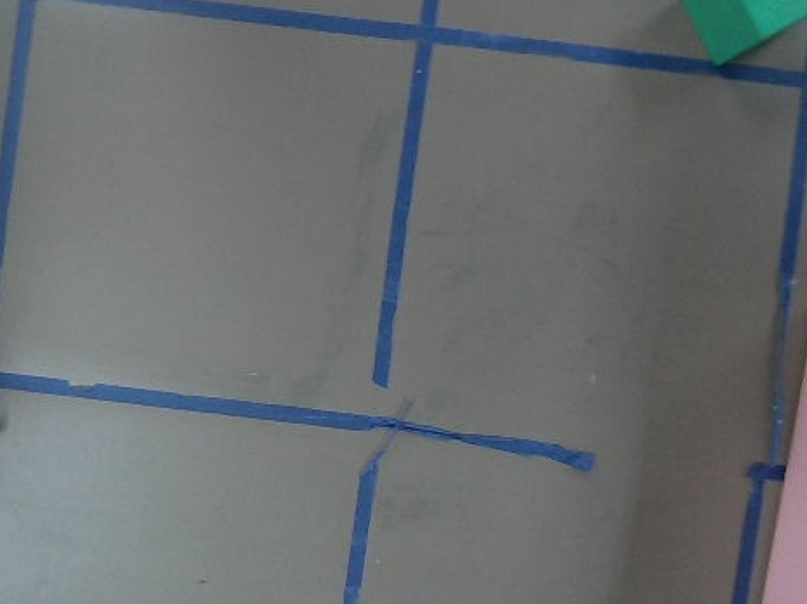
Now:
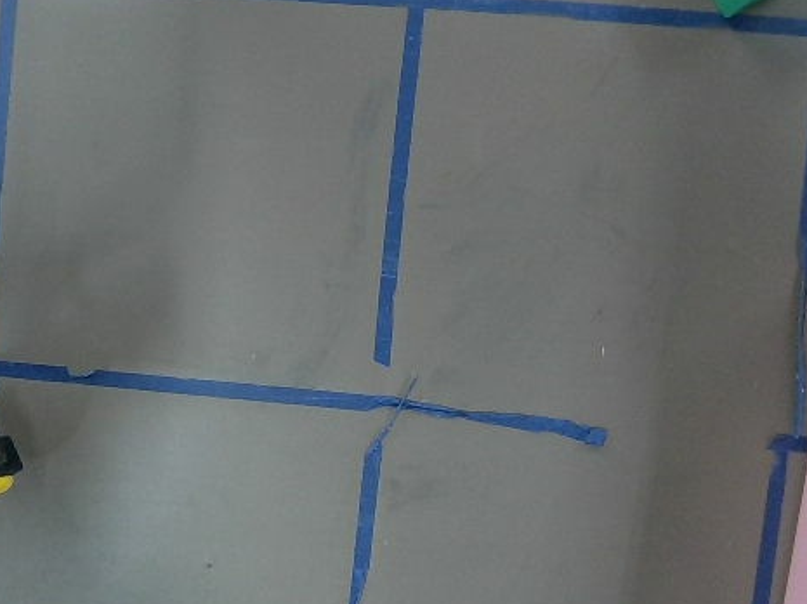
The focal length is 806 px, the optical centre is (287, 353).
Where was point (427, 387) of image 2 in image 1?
[424, 410]
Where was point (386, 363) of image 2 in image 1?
[384, 385]
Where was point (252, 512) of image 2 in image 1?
[248, 529]
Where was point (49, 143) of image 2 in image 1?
[57, 156]
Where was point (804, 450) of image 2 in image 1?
[779, 478]
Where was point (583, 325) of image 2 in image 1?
[575, 354]
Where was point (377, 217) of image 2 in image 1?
[380, 243]
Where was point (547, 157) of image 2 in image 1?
[545, 190]
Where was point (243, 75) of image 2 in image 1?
[254, 99]
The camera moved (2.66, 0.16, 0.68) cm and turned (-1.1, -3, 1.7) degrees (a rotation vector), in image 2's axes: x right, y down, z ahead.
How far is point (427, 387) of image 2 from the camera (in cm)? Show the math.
Same point in image 1: (424, 410)
Lens distortion: small
Corrected for the turn = (424, 410) rotated by (1.1, 3, -1.7) degrees = (469, 390)
Parallax in x = 469 - 427 = 42 px
Pixels from centre = 469 - 287 = 182 px
Depth = (focal length * move right - pixels from centre * move ahead) / parallax = (806 * 2.66 - 182 * 0.68) / 42 = (2143.96 - 123.76) / 42 = 2020.2 / 42 = 48.1 cm
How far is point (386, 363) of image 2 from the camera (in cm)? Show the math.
Same point in image 1: (384, 385)
Lens distortion: small
Corrected for the turn = (384, 385) rotated by (1.1, 3, -1.7) degrees = (428, 366)
Parallax in x = 428 - 386 = 42 px
Pixels from centre = 428 - 287 = 141 px
Depth = (focal length * move right - pixels from centre * move ahead) / parallax = (806 * 2.66 - 141 * 0.68) / 42 = (2143.96 - 95.88) / 42 = 2048.08 / 42 = 48.8 cm
